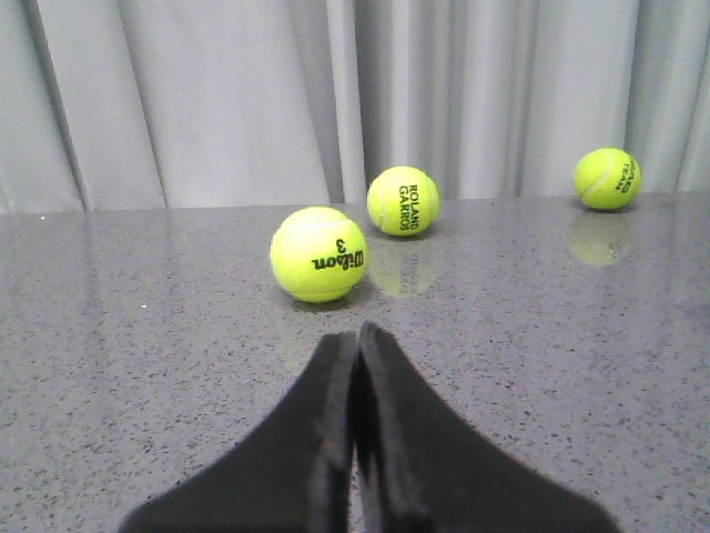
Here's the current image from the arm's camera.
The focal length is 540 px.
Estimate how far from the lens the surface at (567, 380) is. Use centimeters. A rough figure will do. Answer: 29 centimeters.
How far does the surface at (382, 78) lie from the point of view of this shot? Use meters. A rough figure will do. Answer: 0.64 meters.
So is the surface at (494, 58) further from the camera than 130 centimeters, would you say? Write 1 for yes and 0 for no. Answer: 0
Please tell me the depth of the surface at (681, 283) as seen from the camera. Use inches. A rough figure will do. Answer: 16 inches.
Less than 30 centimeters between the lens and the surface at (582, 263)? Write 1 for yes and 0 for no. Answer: 0
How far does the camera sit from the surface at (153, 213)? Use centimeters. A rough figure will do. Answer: 66 centimeters.
